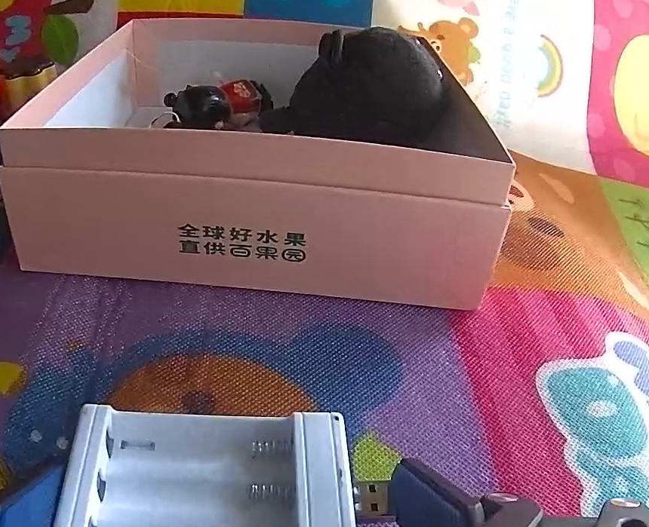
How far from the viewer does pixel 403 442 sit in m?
0.178

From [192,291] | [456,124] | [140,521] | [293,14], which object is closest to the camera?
[140,521]

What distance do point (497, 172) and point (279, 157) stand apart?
79 mm

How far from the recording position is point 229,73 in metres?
0.362

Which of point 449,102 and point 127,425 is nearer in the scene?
point 127,425

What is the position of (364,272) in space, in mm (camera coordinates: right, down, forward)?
(16, 3, 221)

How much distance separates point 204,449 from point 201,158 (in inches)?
4.19

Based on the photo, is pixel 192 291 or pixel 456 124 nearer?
pixel 192 291

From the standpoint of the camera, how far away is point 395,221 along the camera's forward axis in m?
0.208

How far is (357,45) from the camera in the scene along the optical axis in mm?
266

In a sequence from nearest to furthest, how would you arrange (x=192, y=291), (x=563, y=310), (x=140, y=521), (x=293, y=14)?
(x=140, y=521) → (x=192, y=291) → (x=563, y=310) → (x=293, y=14)

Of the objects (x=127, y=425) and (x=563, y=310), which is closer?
(x=127, y=425)

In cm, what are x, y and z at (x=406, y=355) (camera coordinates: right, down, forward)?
(3.1, 3.4, 21.1)

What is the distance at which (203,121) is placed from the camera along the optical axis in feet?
1.082

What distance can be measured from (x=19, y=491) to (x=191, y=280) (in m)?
0.136

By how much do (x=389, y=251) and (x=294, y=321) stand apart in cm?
4.6

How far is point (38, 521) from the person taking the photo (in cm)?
9.7

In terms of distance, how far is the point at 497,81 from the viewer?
441mm

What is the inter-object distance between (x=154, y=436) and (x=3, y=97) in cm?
30.8

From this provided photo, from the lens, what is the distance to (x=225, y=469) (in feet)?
0.410

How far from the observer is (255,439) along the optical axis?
0.132 metres

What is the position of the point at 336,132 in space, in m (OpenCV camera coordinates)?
(0.007, -0.066, 0.278)

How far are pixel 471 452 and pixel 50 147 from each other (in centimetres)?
18.5
